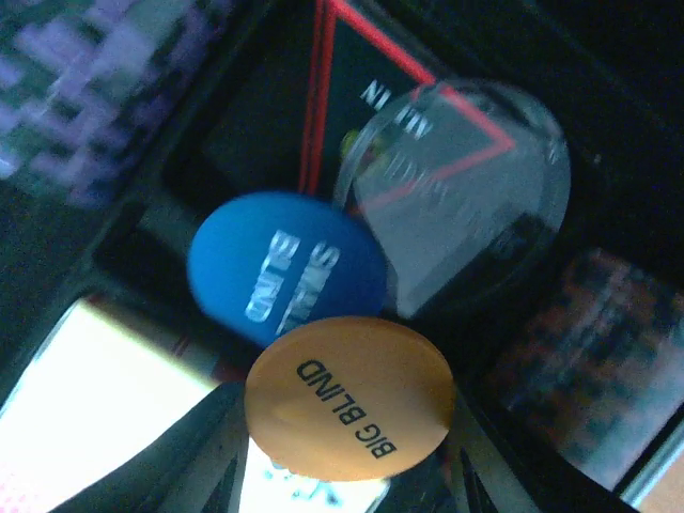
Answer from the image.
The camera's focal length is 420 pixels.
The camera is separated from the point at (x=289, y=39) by 4.2 inches.
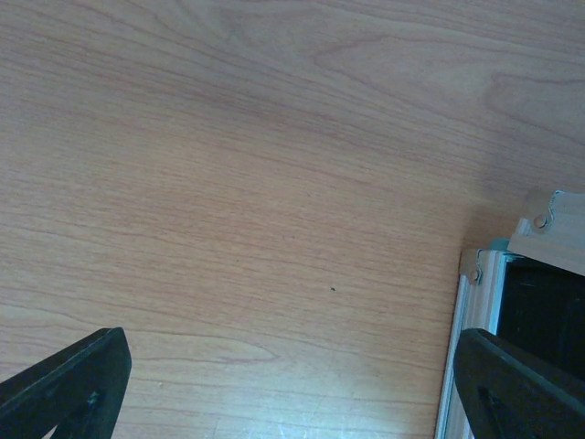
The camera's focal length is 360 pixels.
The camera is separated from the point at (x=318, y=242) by 7.7 inches.
